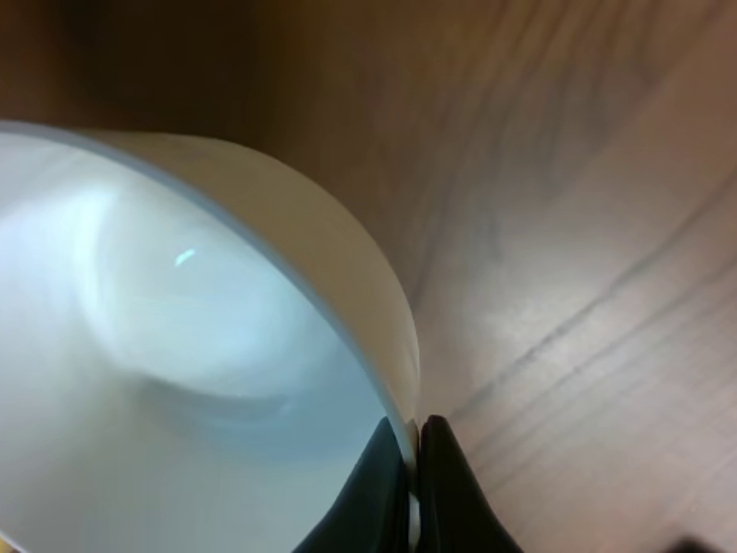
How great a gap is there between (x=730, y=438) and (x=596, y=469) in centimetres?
6.7

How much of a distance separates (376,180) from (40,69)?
123mm

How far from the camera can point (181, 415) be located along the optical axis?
0.503ft

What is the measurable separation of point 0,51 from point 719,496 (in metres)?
0.38

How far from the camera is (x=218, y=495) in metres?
0.15

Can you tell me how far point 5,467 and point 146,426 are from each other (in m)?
0.03

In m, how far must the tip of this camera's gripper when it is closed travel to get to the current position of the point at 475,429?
0.16

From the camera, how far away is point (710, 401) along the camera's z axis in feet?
0.73

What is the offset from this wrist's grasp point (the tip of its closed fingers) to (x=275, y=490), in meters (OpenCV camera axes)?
(-0.034, 0.027, 0.051)

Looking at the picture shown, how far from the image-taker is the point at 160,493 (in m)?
0.14

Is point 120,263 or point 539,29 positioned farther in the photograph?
point 539,29

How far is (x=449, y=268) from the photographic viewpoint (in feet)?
0.67

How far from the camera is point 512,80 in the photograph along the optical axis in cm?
16.9

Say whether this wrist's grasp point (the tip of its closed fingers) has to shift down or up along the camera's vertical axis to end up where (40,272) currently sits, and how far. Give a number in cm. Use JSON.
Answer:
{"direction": "up", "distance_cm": 3.5}

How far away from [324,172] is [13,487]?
0.13 meters

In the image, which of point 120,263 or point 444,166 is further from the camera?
point 444,166

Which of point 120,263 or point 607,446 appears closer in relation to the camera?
point 120,263

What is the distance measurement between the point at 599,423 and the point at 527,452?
0.126 feet

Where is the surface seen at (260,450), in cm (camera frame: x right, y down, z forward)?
(-3.2, 5.2, 15.1)

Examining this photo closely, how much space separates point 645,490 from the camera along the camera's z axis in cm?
25.2

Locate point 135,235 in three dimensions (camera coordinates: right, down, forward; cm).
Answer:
(-6.1, -1.1, 13.7)

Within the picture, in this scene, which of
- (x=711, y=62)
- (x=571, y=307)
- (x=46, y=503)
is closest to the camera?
(x=46, y=503)

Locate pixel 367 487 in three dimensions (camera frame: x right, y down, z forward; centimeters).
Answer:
(0.0, 2.9, 7.0)

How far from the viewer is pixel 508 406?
0.765ft

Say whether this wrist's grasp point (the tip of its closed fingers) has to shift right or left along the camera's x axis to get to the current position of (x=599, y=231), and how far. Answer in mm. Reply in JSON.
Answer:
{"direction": "right", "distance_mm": 84}

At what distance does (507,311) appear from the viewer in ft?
0.69

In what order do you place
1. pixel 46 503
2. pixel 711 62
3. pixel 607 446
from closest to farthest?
pixel 46 503
pixel 711 62
pixel 607 446
